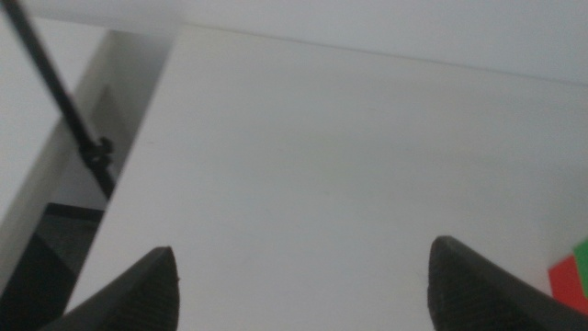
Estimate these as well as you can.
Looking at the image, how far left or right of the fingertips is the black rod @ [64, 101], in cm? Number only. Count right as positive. -25.0
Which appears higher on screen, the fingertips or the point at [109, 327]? the fingertips
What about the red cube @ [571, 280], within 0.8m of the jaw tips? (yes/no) yes
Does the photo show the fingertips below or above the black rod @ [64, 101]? below
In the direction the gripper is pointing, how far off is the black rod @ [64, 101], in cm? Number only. 34.8
